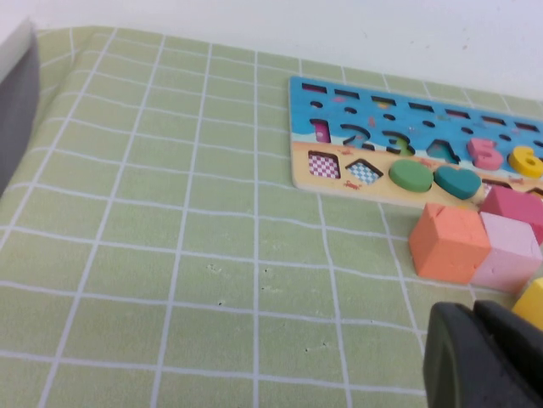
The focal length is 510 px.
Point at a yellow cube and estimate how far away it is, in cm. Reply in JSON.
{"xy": [529, 308], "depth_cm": 30.3}
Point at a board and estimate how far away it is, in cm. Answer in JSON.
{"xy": [351, 132], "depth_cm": 45.4}
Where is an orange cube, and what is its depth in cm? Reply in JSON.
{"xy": [450, 244], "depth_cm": 31.2}
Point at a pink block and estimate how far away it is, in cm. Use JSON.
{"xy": [513, 259], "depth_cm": 31.9}
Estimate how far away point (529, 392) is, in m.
0.079
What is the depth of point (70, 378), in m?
0.234
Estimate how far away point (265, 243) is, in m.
0.325
